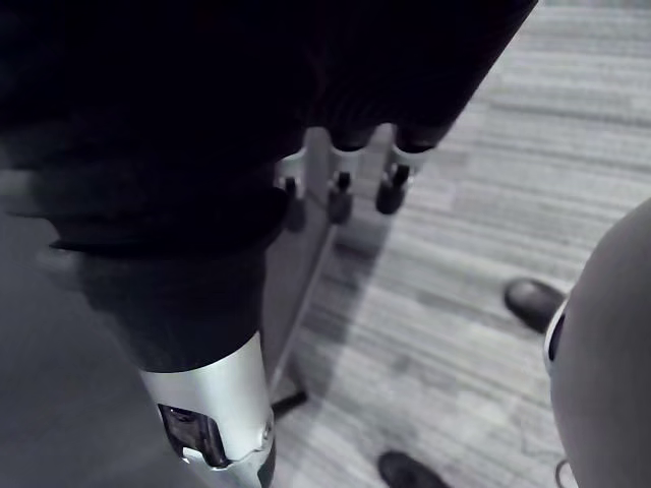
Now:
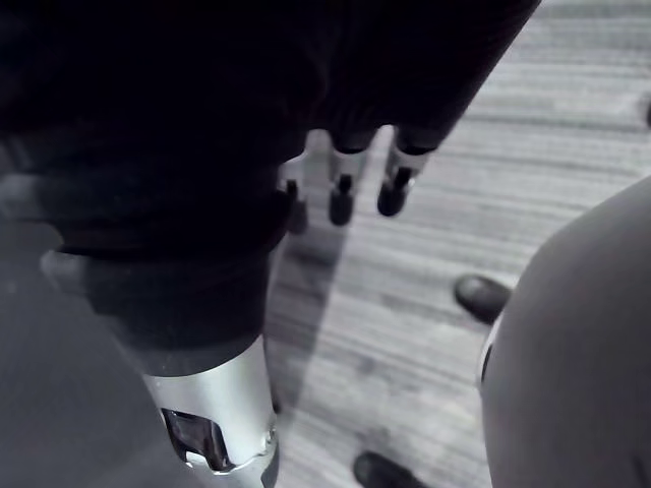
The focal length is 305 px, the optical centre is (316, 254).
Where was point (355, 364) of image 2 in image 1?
[389, 360]
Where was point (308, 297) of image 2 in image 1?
[345, 289]
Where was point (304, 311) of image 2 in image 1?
[340, 303]
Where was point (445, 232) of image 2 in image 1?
[498, 231]
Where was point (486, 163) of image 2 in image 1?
[551, 160]
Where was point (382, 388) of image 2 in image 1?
[416, 388]
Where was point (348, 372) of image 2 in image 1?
[381, 368]
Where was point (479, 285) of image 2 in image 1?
[533, 289]
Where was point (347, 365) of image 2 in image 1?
[380, 361]
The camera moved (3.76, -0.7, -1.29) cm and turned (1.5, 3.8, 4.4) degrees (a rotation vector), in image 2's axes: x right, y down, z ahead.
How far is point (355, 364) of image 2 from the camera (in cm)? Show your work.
In image 1: (389, 360)
Lens distortion: small
Corrected for the turn = (389, 360) rotated by (-1.5, -3.8, -4.4) degrees = (377, 362)
Shift in x = 377 − 355 = 22 px
Pixels from centre = 377 − 316 = 61 px
Depth = (focal length × move right − pixels from centre × move ahead) / shift = (305 × 3.76 − 61 × (-1.29)) / 22 = (1146.8 − (-78.69)) / 22 = 1225.49 / 22 = 55.7 cm
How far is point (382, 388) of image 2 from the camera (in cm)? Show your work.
In image 1: (416, 388)
Lens distortion: small
Corrected for the turn = (416, 388) rotated by (-1.5, -3.8, -4.4) degrees = (405, 388)
Shift in x = 405 − 382 = 23 px
Pixels from centre = 405 − 316 = 89 px
Depth = (focal length × move right − pixels from centre × move ahead) / shift = (305 × 3.76 − 89 × (-1.29)) / 23 = (1146.8 − (-114.81)) / 23 = 1261.61 / 23 = 54.9 cm
